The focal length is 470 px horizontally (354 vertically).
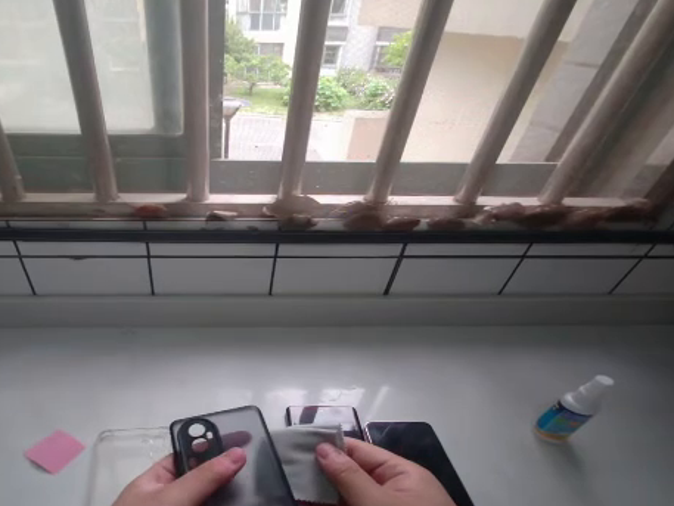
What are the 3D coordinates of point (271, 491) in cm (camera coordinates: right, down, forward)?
(-4.4, 22.5, 31.5)

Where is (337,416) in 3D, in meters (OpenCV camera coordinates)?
(0.001, 0.228, 0.490)

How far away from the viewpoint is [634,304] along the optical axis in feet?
2.400

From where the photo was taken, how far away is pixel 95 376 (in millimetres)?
476

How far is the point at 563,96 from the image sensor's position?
78.0cm

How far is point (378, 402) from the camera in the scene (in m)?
0.521

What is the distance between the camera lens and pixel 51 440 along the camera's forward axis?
0.389m

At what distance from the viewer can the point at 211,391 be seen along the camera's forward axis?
49.0 centimetres

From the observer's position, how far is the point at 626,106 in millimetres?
577

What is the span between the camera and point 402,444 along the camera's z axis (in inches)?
18.47

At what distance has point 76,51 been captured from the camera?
394 millimetres

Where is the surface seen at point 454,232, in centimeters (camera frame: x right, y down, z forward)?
(13.0, -2.9, 60.1)
